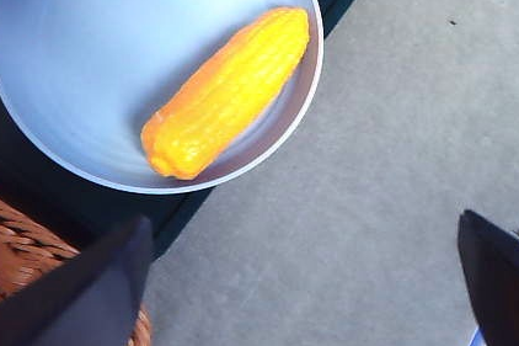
How far from the camera would you say the corn at x=236, y=84 is, in centimeters? -> approx. 33.6 cm
quick check: the corn at x=236, y=84 left or right of the tool tip -> left
